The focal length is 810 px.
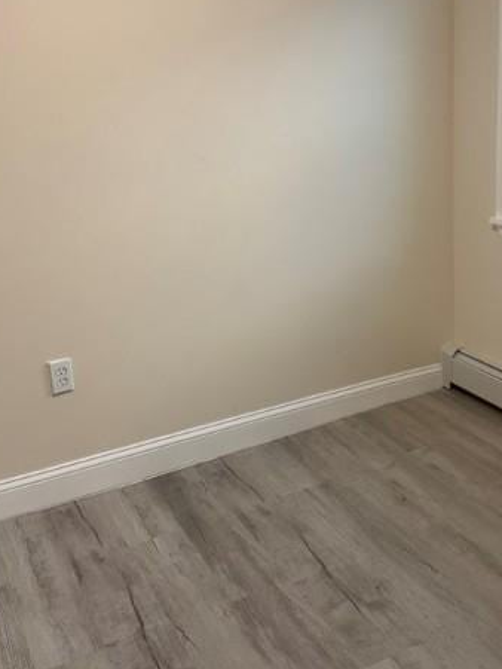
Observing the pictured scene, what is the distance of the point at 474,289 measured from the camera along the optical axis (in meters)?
3.35

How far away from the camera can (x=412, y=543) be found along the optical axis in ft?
8.27

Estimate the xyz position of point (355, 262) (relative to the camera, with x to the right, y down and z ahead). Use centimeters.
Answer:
(42, -29, 321)

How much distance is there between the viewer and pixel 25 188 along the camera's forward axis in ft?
8.45

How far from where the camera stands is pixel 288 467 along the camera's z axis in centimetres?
300

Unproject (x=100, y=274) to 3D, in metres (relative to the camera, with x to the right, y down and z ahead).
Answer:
(-0.51, -0.21, 2.76)

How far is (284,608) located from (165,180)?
141 centimetres

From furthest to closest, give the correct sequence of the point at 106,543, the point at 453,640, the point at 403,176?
the point at 403,176, the point at 106,543, the point at 453,640

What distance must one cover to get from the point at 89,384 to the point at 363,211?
123 cm

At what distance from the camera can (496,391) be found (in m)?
3.27

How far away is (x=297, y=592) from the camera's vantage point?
2351 millimetres

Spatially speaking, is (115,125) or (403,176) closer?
(115,125)

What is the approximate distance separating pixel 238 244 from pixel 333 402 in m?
0.79

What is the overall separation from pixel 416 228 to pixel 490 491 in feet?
3.68

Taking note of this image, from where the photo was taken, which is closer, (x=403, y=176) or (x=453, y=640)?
(x=453, y=640)

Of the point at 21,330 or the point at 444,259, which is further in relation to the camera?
the point at 444,259

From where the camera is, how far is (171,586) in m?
2.41

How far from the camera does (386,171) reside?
3170mm

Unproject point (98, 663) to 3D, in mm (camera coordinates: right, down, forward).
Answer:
(-381, 824, 2146)

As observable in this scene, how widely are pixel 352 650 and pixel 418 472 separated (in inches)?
35.5

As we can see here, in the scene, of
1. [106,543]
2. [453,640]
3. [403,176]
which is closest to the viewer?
[453,640]

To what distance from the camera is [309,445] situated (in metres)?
3.15

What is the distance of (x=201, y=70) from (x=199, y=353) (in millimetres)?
1007
